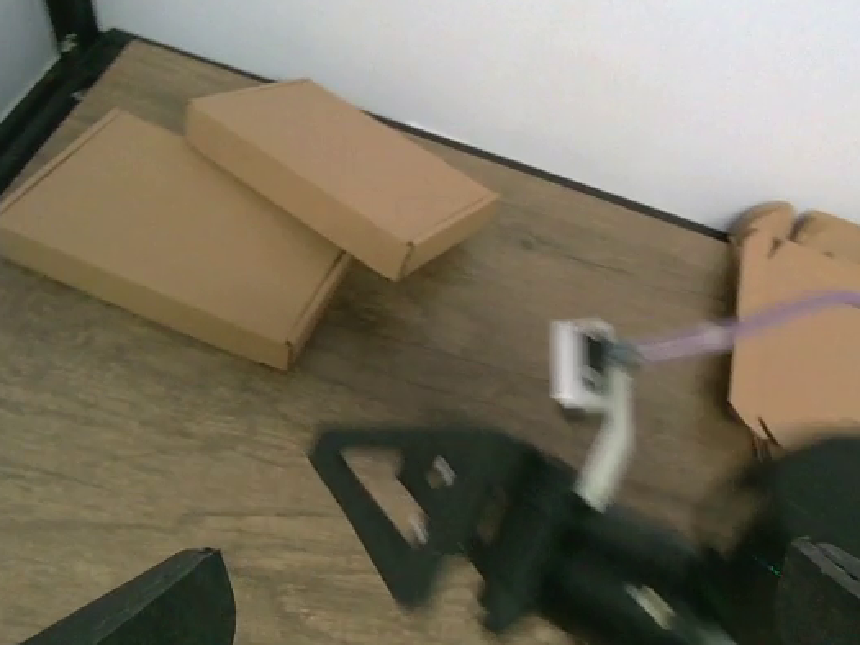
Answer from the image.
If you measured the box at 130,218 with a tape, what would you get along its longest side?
8.1 inches.
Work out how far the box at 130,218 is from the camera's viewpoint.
16.7 inches.
